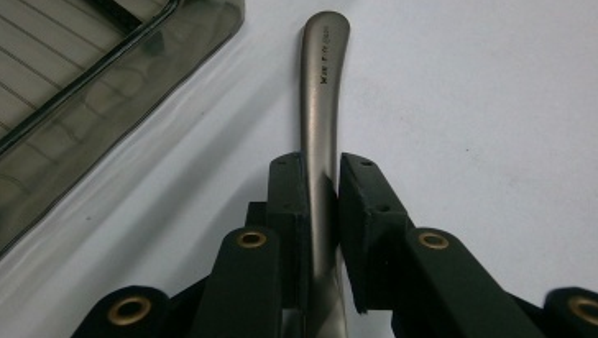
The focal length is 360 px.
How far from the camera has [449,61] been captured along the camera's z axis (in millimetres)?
147

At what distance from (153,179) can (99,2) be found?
82mm

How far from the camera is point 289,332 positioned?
8.1cm

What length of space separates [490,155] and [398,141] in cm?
3.4

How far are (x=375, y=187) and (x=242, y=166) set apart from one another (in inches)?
2.03

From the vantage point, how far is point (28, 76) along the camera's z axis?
0.123m

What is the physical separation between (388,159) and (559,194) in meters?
0.061

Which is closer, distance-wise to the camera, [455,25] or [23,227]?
[23,227]

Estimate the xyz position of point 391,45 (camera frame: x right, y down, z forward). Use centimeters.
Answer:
(3.8, -5.2, 14.8)

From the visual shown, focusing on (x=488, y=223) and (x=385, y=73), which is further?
(x=385, y=73)

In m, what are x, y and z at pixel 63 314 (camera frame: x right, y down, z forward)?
(-0.064, 0.039, 0.095)

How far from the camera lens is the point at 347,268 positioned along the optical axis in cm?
8.6

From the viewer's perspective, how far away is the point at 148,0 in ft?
0.462

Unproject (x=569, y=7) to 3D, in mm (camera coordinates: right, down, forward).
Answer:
(127, -77, 169)

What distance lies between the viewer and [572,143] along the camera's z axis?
0.135 m

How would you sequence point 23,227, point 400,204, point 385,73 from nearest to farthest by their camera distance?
point 400,204 < point 23,227 < point 385,73

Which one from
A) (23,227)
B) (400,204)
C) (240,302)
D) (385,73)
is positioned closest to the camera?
(240,302)

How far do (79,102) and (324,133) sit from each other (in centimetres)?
6.6

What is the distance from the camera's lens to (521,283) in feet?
0.365

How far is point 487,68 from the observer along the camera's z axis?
0.148 m

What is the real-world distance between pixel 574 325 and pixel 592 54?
0.155m

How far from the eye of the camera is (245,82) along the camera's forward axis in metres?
0.133

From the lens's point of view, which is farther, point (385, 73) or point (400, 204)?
point (385, 73)
